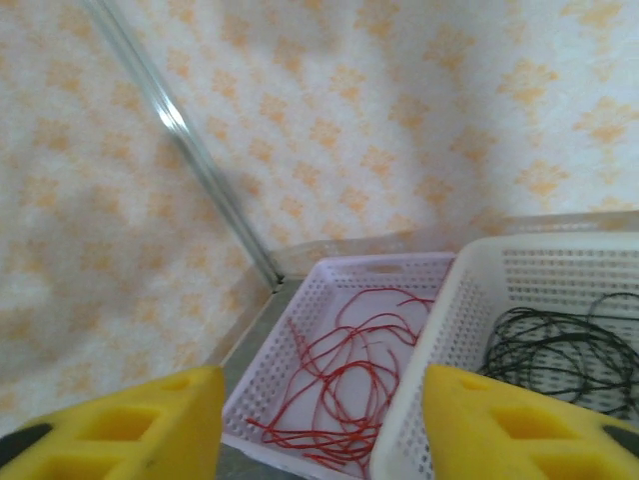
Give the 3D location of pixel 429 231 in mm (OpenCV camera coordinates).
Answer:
(172, -8, 631)

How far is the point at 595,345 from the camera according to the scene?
44.2 cm

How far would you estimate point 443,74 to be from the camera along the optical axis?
46.9 centimetres

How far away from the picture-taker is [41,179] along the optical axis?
57.0 centimetres

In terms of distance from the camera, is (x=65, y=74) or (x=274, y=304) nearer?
(x=65, y=74)

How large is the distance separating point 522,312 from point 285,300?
0.45 m

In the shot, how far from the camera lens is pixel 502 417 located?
0.07m

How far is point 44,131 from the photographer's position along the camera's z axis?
1.887 ft

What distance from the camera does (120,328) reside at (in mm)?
651

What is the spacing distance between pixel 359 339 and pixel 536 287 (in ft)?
0.86

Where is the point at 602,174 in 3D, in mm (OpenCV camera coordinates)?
(328, -73, 454)

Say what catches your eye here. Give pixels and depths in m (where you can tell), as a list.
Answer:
- red wires [344,370]
- white basket [429,358]
- black wires [559,350]
- lavender basket [329,275]: 0.707 m

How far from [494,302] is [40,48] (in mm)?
752

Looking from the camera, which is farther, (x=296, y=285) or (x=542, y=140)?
(x=296, y=285)

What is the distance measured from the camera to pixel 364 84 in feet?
1.72

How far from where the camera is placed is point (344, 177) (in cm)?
64.6

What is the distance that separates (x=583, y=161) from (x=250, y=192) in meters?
0.56

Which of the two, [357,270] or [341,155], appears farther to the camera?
[357,270]
